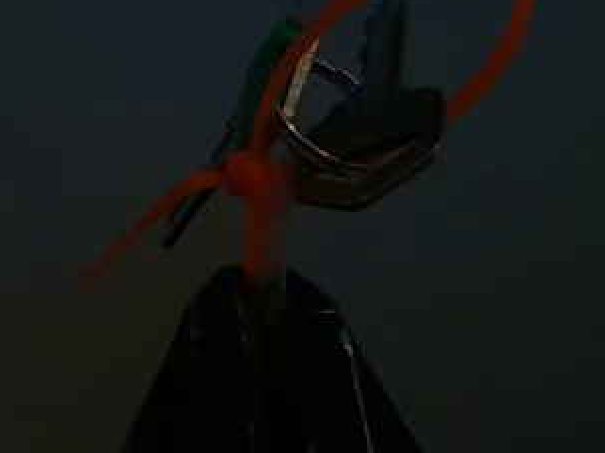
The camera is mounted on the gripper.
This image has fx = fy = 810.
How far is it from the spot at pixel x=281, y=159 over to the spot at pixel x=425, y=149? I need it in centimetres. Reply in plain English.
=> approx 1.9 cm
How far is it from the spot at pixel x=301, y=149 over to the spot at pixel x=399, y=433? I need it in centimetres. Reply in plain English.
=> approx 4.0 cm
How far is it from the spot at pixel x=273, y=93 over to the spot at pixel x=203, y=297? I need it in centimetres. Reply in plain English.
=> approx 2.9 cm
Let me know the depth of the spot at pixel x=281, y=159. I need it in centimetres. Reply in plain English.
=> I'd say 10.8 cm.
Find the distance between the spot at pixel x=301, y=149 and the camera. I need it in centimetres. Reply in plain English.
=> The camera is 10.4 cm from the spot at pixel x=301, y=149.
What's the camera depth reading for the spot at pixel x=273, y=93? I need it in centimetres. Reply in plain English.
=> Depth: 10.5 cm.
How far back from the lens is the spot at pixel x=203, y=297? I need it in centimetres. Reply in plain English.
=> Estimated at 9.6 cm.
